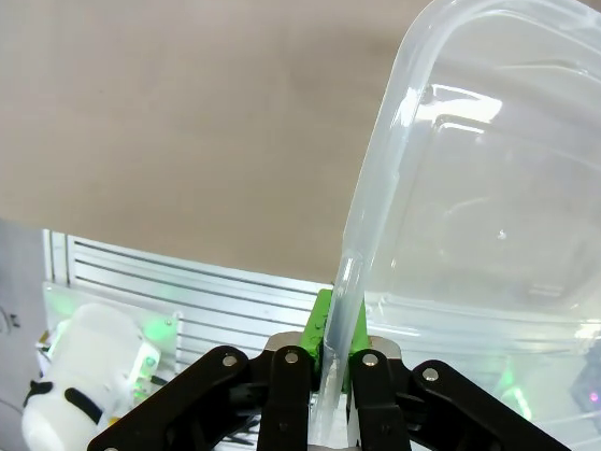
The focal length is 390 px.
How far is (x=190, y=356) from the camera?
0.60m

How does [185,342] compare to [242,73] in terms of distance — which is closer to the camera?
[242,73]

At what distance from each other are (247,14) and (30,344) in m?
1.89

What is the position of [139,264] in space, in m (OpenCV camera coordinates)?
(-0.238, 0.057, 0.540)

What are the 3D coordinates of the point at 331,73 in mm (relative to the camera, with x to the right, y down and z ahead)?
(26, -129, 315)

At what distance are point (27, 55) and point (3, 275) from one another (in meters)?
1.53

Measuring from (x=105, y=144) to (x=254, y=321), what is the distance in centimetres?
35.0

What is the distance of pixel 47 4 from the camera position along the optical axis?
0.903 ft

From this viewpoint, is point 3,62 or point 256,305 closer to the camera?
point 3,62

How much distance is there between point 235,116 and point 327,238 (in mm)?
142

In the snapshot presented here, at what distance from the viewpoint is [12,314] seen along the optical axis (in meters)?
1.43

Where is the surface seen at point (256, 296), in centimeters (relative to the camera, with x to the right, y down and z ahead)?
(-6.5, 10.4, 56.4)

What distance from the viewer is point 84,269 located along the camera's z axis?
54.3 cm

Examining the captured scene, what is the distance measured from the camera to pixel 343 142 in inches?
13.30

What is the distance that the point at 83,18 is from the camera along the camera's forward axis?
28.5 cm

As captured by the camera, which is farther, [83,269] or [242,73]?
[83,269]

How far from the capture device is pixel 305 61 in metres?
0.31

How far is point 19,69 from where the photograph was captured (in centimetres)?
29.7

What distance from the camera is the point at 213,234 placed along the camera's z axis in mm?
368

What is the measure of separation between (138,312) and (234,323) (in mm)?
153

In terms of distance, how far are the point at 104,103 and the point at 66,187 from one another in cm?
9.7
